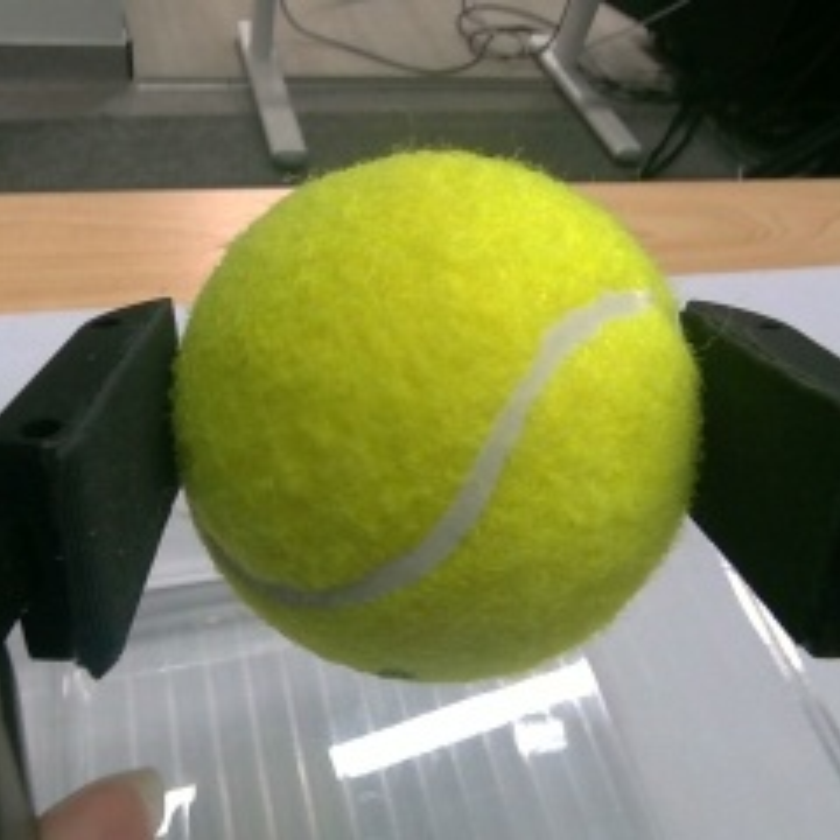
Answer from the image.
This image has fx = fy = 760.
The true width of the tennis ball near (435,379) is 66 mm.
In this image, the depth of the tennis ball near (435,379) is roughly 81 mm.
